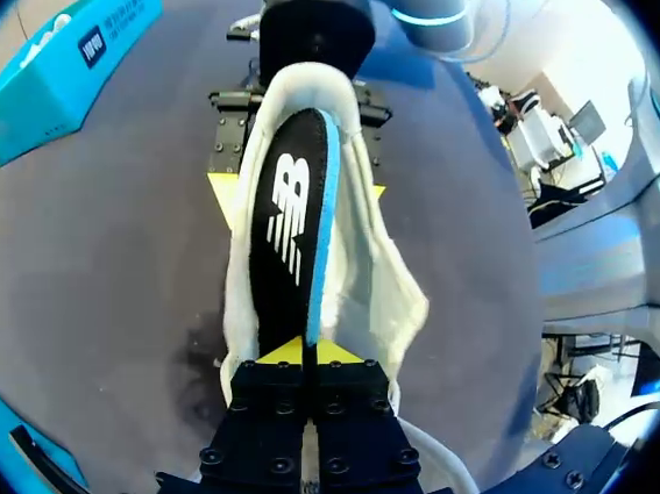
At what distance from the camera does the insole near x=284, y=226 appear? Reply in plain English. Roughly 10.8 cm.
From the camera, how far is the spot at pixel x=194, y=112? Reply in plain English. The spot at pixel x=194, y=112 sits about 20.1 cm away.
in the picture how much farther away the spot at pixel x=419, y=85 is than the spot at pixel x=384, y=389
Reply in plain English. Close to 22.1 cm.
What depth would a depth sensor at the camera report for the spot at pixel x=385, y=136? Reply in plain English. 24.7 cm from the camera.
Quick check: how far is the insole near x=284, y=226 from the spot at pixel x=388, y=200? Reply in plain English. About 14.5 cm.
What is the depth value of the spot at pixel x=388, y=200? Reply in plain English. The depth is 22.7 cm.
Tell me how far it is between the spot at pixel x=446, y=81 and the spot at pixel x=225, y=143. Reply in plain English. My estimate is 39.7 cm.
